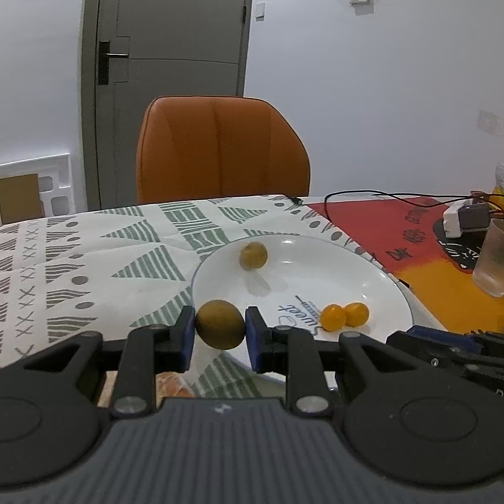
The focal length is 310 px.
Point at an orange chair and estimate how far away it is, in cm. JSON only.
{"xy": [220, 149], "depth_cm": 77.6}
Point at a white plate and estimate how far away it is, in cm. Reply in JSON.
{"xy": [370, 270], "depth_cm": 31.1}
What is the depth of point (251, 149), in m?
0.797
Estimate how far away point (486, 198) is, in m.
0.492
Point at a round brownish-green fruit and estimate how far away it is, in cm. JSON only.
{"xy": [220, 323], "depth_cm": 13.0}
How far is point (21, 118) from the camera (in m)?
1.227
